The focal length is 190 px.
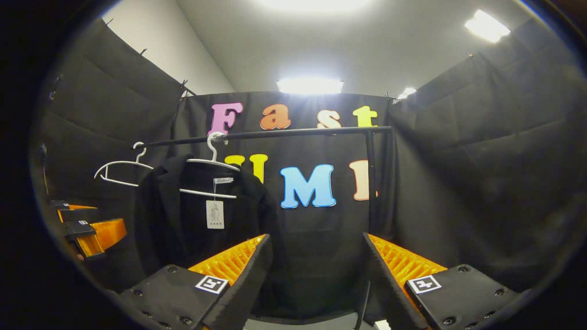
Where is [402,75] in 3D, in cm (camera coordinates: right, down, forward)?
(181.0, -174.2, 245.2)

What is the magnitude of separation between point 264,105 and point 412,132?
107.9 centimetres

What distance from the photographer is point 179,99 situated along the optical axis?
1.394 metres

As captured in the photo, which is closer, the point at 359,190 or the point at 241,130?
the point at 359,190

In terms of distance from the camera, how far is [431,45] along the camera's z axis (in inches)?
61.62

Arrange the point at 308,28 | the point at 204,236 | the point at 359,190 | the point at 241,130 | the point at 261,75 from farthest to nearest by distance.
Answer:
the point at 261,75, the point at 308,28, the point at 241,130, the point at 359,190, the point at 204,236

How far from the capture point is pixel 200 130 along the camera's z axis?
1.339m

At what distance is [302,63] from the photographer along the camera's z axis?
102.43 inches

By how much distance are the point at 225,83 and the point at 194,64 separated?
3.031ft

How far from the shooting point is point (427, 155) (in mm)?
788

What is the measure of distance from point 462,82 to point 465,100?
0.132 m

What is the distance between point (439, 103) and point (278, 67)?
2.720 meters

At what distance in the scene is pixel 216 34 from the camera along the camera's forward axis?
1.900 m

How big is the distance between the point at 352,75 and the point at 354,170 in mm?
2468

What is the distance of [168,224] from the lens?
1.103 ft

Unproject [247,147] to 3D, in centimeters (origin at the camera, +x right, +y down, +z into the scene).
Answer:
(-31.8, -13.3, 125.8)

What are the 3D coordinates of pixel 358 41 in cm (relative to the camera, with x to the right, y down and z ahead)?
(83.6, -197.0, 194.0)

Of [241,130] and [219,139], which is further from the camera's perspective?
[241,130]

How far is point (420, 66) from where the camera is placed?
2.080 metres

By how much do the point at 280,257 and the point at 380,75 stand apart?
3229 mm

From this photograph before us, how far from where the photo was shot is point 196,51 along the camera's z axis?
2067mm

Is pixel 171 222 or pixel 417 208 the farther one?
pixel 417 208

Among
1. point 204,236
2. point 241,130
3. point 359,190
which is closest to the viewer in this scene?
point 204,236
